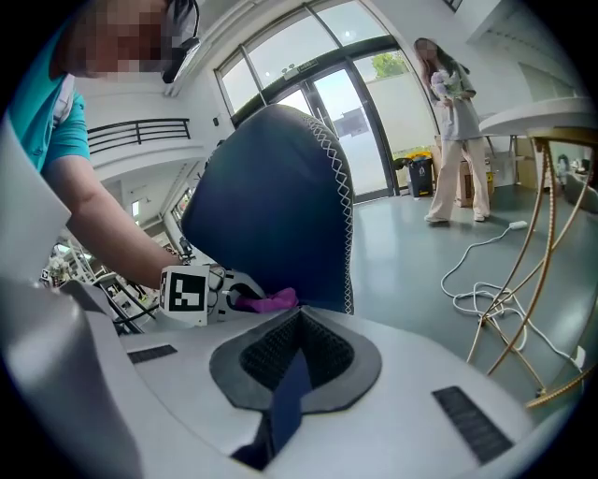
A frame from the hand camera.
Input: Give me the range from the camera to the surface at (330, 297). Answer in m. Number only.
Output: 0.24
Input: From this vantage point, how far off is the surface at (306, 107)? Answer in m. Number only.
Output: 1.93
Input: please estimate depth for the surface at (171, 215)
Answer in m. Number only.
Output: 4.94
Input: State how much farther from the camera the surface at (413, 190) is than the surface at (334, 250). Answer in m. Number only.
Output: 1.47
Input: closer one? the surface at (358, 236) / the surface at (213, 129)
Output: surface at (358, 236)
